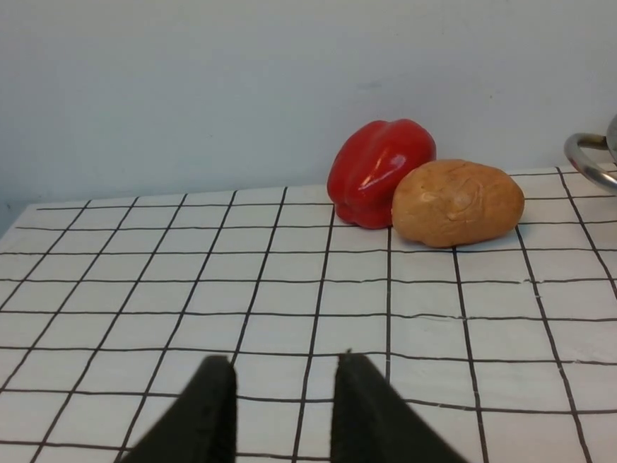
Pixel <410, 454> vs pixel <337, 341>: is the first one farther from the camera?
no

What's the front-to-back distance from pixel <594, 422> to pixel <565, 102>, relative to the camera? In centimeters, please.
21.4

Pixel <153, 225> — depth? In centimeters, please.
55.1

